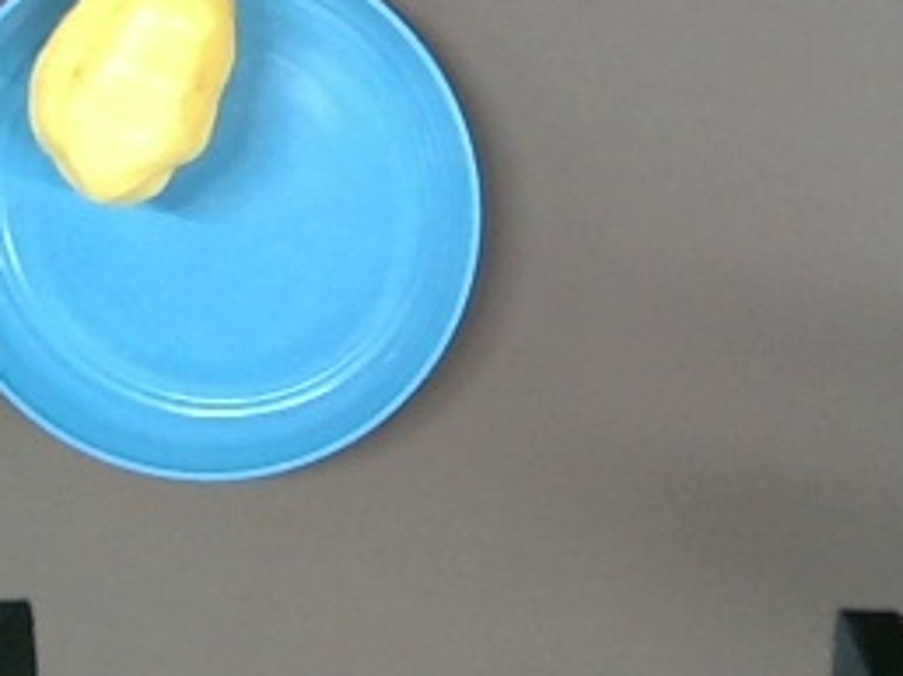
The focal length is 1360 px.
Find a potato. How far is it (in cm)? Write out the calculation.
Position in the image: (134, 75)
Edge pixels: (65, 14), (216, 127)
Size in pixels = √((216 - 65)² + (127 - 14)²) = 189 px
Real size ≈ 6.2 cm
Depth = focal length · real size / size in pixels = 1360 · 6.2 / 189 = 44.6 cm
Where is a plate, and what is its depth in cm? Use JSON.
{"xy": [302, 299], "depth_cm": 49.5}
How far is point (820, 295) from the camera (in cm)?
50.7
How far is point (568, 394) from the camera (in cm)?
51.0
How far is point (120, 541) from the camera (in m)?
0.515
